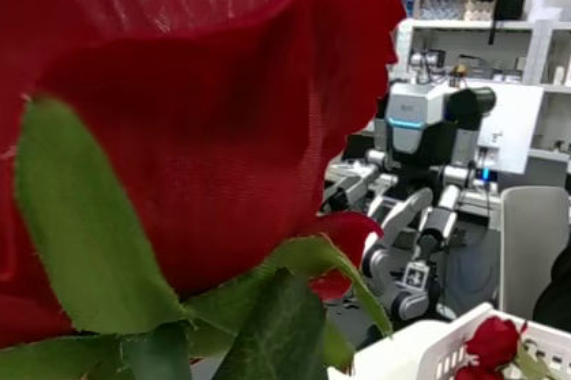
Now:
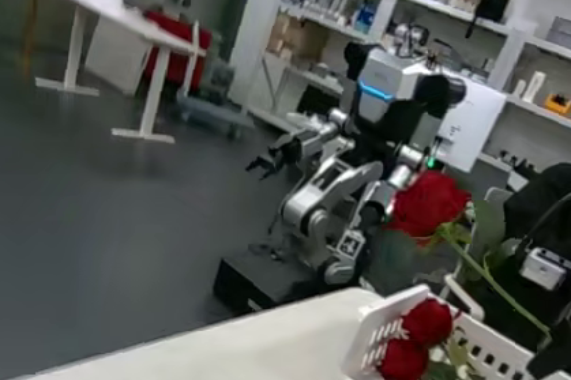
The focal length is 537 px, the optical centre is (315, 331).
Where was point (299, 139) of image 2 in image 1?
[342, 188]
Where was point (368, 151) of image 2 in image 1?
[412, 181]
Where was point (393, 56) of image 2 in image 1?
[414, 85]
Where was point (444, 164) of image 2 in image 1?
[497, 171]
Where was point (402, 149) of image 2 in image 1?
[445, 170]
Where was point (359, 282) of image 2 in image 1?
[436, 310]
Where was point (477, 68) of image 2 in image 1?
[509, 70]
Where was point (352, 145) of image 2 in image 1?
[395, 179]
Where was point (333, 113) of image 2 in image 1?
[370, 155]
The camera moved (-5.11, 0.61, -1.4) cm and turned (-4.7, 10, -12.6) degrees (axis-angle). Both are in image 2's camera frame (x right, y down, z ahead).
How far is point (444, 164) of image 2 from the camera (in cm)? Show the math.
Same point in image 1: (497, 171)
Lens distortion: small
Without the rotation = (497, 171) rotated by (4.7, -10, 12.6) degrees = (435, 164)
Parallax in x = 435 - 444 = -9 px, too small to triangulate
Depth ≈ 286.4 cm
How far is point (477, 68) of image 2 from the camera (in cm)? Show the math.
Same point in image 1: (509, 70)
Lens distortion: small
Without the rotation = (509, 70) rotated by (4.7, -10, 12.6) degrees = (470, 69)
Parallax in x = 470 - 477 = -7 px, too small to triangulate
Depth ≈ 482.8 cm
